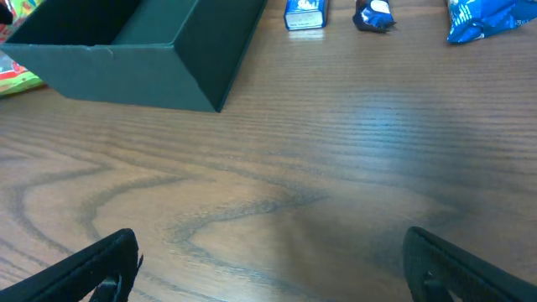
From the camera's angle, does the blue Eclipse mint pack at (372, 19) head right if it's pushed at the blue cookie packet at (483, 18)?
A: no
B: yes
B

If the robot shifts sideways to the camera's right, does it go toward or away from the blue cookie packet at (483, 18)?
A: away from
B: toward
B

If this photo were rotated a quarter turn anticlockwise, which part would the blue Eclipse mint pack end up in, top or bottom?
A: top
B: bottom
A

